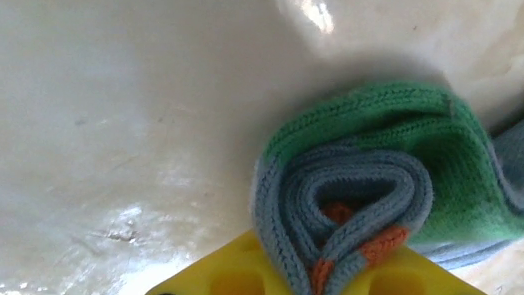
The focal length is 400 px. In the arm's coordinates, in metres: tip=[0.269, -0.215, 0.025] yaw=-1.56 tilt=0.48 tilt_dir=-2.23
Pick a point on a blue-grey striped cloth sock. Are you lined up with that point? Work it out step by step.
Blue-grey striped cloth sock: pixel (344, 196)
Where the gripper would land: (297, 209)
Error right in the picture ≈ 0.007 m
Error up in the picture ≈ 0.018 m
Picture right, in the arm's axes = (cos(yaw), sin(yaw)) = (cos(-1.56), sin(-1.56)) = (0.011, -1.000)
Picture up, in the arm's axes = (-sin(yaw), cos(yaw)) = (1.000, 0.011)
Move = error right × picture right + error up × picture up = 0.007 × (0.011, -1.000) + 0.018 × (1.000, 0.011) = (0.018, -0.007) m
New position = tip + move = (0.269, -0.215) + (0.018, -0.007) = (0.287, -0.222) m
Distance to move = √(0.018² + (-0.007)²) = 0.019 m
Lined up (within 0.02 m)? 0.019 < 0.02, so yes
